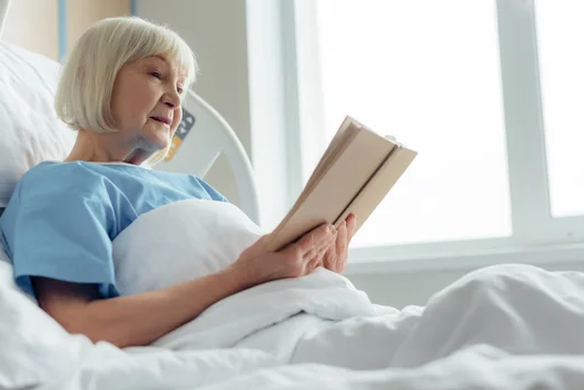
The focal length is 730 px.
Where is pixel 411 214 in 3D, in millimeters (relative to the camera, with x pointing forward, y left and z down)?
(2228, -361, 59)

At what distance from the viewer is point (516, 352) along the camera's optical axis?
61 centimetres

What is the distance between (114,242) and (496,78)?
145 cm

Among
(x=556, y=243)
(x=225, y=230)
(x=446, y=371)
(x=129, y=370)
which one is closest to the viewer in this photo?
(x=446, y=371)

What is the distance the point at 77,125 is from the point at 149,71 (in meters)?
0.15

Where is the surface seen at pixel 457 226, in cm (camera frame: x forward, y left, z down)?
(216, -49, 9)

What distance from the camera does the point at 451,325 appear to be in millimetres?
670

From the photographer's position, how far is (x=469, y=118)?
2163 millimetres

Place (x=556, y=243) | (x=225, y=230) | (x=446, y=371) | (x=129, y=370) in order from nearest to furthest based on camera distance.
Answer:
1. (x=446, y=371)
2. (x=129, y=370)
3. (x=225, y=230)
4. (x=556, y=243)

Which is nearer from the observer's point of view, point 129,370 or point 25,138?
point 129,370

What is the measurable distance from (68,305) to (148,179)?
314 millimetres

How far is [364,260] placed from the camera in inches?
80.1

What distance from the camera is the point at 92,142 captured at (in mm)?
1242

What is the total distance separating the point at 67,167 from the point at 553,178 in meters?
1.43

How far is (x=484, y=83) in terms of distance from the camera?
215cm

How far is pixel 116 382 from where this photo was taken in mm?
619

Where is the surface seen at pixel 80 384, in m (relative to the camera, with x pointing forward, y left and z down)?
(0.61, 0.18, 0.16)

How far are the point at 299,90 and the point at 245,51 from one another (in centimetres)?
26

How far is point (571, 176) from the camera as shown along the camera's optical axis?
2.02 m

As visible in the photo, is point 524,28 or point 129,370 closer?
point 129,370

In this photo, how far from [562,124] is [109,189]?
4.61ft

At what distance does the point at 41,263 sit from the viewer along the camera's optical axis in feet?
3.01

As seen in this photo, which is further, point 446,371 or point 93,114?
point 93,114
